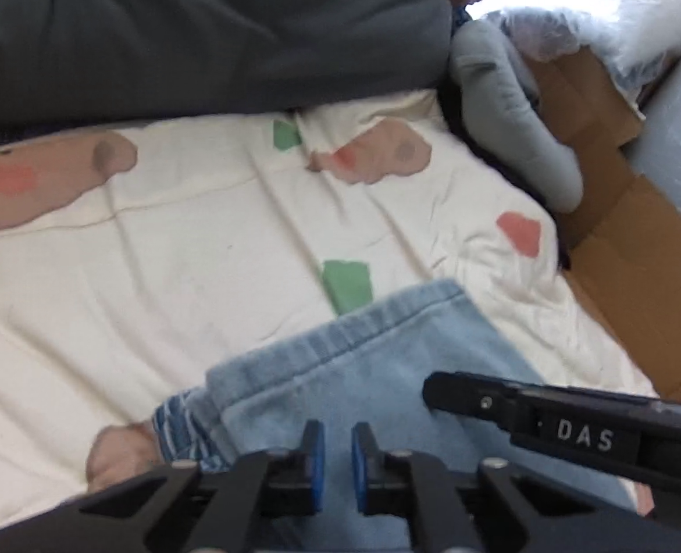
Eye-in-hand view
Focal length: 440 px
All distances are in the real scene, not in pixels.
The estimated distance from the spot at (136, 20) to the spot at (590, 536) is 15.1 in.
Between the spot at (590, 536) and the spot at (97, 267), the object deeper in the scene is the spot at (97, 267).
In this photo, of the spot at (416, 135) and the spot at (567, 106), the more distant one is the spot at (567, 106).
